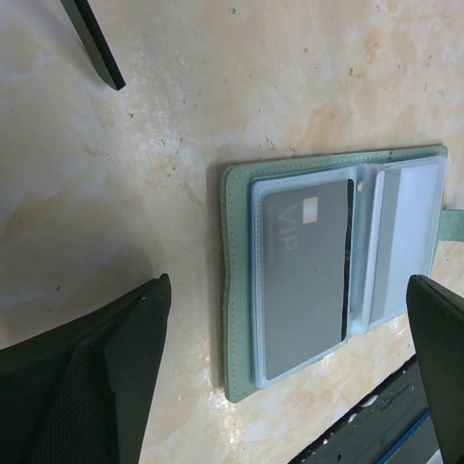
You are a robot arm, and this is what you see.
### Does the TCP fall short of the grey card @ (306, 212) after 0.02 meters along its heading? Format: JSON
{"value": true}

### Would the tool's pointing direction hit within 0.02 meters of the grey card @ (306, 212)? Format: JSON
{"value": true}

